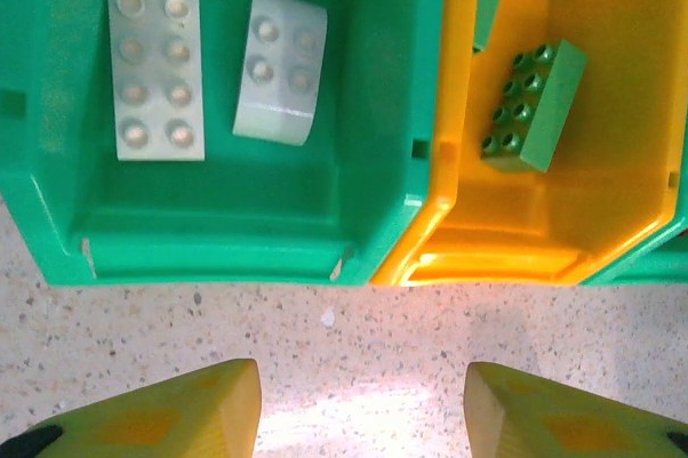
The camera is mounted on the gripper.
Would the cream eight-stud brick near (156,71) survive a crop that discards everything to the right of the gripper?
yes
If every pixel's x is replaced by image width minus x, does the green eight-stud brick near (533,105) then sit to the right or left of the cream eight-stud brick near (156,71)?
left
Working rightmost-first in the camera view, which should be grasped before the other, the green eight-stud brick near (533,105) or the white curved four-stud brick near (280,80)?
the green eight-stud brick
